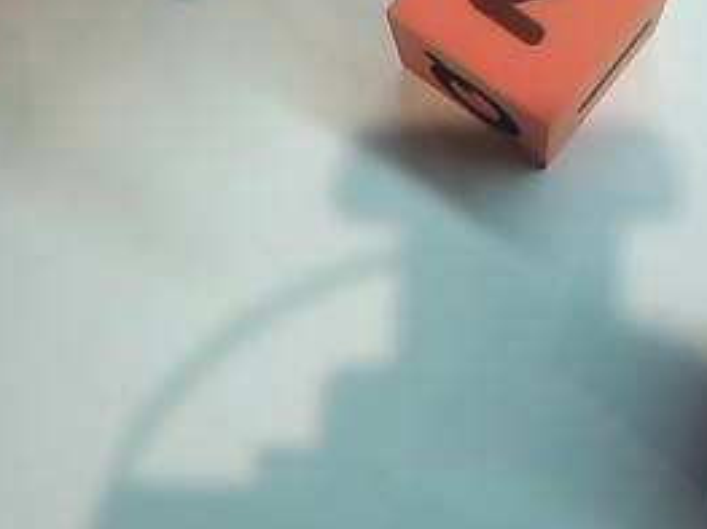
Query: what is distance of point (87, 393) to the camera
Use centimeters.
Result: 34.8 centimeters
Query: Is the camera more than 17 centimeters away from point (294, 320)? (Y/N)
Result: Y
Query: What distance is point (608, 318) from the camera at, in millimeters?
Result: 332 millimeters
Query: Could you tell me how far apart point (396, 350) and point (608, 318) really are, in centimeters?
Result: 5.8 centimeters
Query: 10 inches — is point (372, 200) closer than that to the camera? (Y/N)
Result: N
